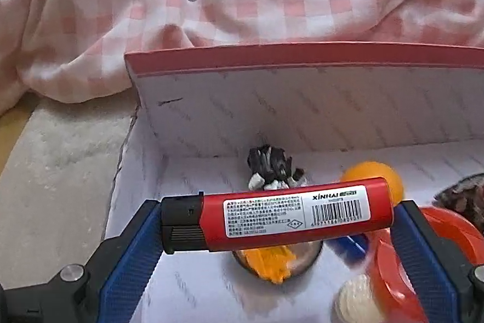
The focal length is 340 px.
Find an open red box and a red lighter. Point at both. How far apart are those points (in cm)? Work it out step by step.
Open red box: pixel (337, 64), depth ≈ 17.9 cm
Red lighter: pixel (279, 221), depth ≈ 10.8 cm
Difference across the image ≈ 7.0 cm
Depth difference = 17.9 - 10.8 = 7.1 cm
Total distance = sqrt(difference across the image^2 + depth difference^2) = sqrt(7.0^2 + 7.1^2) = 10.0 cm
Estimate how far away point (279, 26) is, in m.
0.256
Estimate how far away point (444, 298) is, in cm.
6.9
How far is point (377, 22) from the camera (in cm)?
26.1
